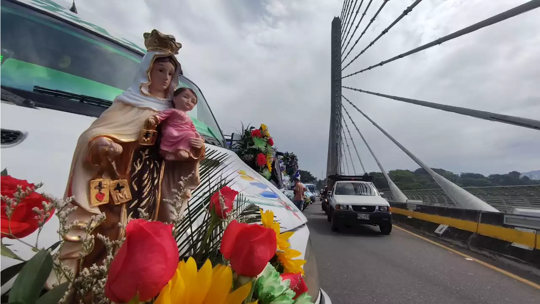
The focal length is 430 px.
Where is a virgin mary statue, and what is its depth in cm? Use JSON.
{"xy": [125, 161], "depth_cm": 100.2}
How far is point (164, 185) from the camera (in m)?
1.07
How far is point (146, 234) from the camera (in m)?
0.72
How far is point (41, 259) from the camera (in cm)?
78.6
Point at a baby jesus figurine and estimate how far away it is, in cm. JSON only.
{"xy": [179, 127], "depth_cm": 106.5}
